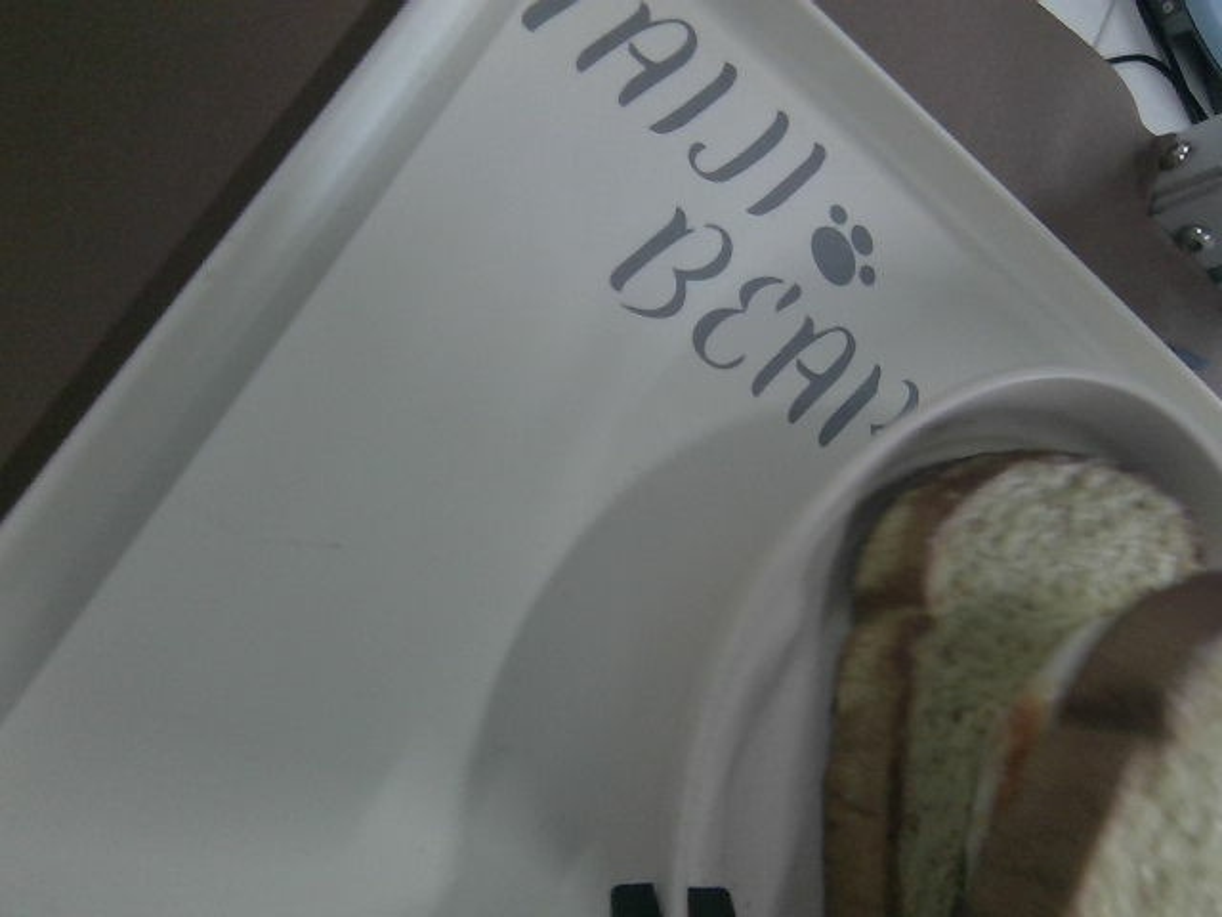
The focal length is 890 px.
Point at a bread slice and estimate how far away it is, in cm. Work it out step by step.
Position in the image: (1007, 549)
Opposite edges: (825, 842), (1097, 461)
Size in pixels = sqrt((1097 - 825)^2 + (842 - 461)^2) = 468 px
True size: about 9.6 cm
Depth = focal length * true size / size in pixels = 890 * 9.6 / 468 = 18.3 cm
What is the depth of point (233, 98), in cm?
16.2
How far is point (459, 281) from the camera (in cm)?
17.6
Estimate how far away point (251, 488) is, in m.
0.155
